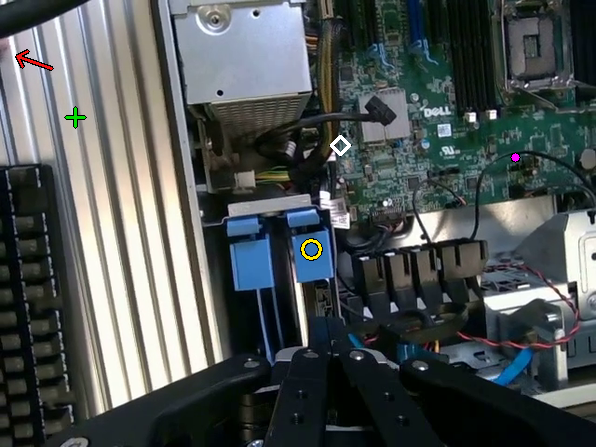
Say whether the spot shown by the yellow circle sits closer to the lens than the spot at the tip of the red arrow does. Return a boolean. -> true
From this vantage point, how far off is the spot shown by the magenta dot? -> approx. 35.7cm
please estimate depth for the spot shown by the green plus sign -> approx. 33.0cm
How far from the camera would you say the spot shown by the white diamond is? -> approx. 33.8cm
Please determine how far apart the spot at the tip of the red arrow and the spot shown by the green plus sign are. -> approx. 6.9cm
